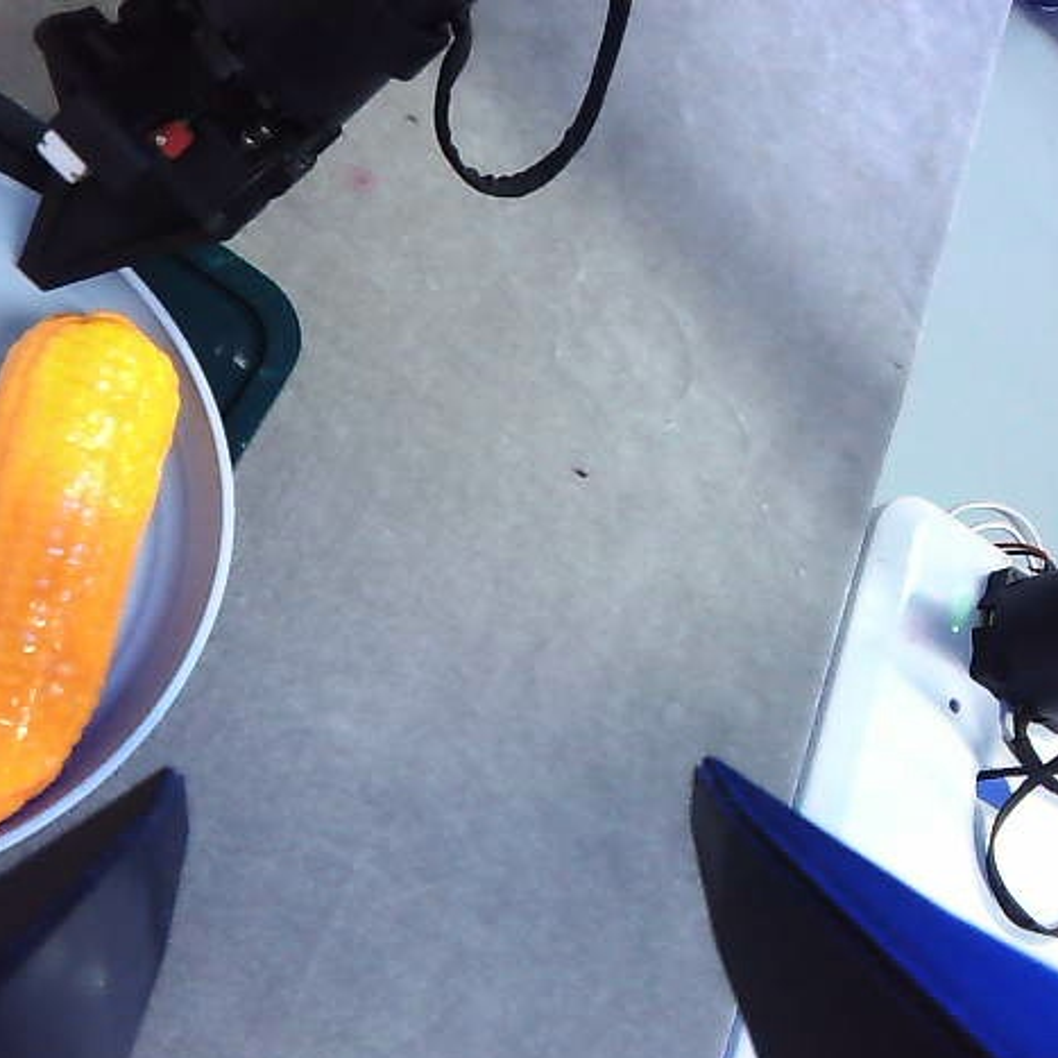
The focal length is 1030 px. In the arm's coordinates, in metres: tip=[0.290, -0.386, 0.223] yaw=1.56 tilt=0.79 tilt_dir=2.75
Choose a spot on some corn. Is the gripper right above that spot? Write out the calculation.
Corn: at (80, 413)
Going straight down, the gripper lands at: (213, 877)
Offset right in the image: about -0.050 m
Offset up in the image: about 0.107 m
Image right, in the arm's axes = (cos(yaw), sin(yaw)) = (cos(1.56), sin(1.56)) = (0.011, 1.000)
Image up, in the arm's axes = (-sin(yaw), cos(yaw)) = (-1.000, 0.011)
Move = offset right * image right + offset up * image up = -0.050 * (0.011, 1.000) + 0.107 * (-1.000, 0.011) = (-0.108, -0.049) m
Target = tip + move = (0.290, -0.386) + (-0.108, -0.049) = (0.182, -0.435) m
Distance to move = sqrt((-0.108)^2 + (-0.049)^2) = 0.119 m
Lined up (within 0.02 m)? 0.119 >= 0.02, so no
